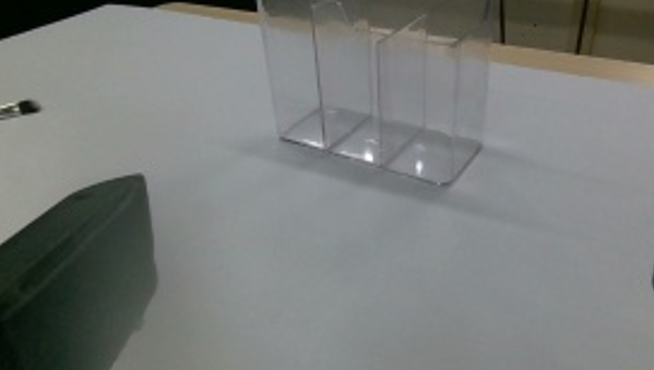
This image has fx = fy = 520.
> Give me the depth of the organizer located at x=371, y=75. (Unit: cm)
about 28.1 cm
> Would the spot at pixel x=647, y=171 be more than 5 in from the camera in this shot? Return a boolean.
true
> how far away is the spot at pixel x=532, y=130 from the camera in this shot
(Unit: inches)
about 13.3 in
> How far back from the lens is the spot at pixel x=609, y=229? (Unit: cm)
about 25.4 cm
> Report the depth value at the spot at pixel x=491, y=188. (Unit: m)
about 0.290 m
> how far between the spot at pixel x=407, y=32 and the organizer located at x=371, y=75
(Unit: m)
about 0.044 m
